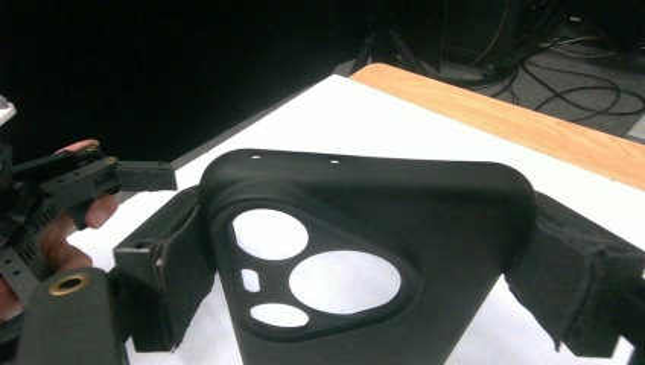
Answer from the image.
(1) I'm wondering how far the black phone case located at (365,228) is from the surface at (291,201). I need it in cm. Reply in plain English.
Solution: Somewhere around 1.8 centimeters.
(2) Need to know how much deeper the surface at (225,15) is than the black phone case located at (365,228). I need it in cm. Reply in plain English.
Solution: The surface at (225,15) is farther by 103.1 centimeters.
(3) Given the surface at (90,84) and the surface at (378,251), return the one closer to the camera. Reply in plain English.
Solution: The surface at (378,251) is nearer the lens.
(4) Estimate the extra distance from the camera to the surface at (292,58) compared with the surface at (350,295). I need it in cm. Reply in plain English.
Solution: Roughly 109.5 centimeters farther from the camera.
